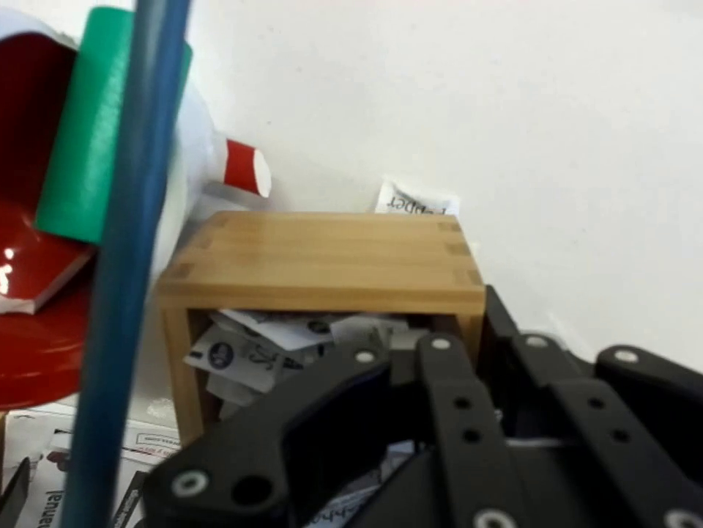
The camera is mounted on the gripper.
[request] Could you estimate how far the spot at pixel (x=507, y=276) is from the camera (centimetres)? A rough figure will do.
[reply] 25 centimetres.
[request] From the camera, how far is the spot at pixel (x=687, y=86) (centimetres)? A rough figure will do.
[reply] 21 centimetres.
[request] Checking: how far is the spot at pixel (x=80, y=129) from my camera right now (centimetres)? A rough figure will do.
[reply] 14 centimetres.
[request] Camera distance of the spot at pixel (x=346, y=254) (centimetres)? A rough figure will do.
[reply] 16 centimetres.
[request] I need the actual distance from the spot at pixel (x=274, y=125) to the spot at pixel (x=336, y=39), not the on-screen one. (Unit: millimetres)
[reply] 40 millimetres.
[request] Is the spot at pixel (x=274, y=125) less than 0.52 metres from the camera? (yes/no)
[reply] Yes.
